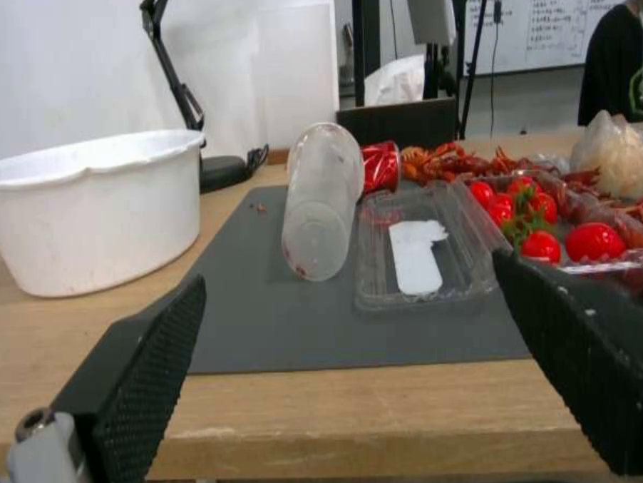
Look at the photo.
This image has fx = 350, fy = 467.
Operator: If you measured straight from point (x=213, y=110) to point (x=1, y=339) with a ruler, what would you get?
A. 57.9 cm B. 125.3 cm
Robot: A
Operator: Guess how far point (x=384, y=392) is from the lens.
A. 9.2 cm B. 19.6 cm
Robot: B
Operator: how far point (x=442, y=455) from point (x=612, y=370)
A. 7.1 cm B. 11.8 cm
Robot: B
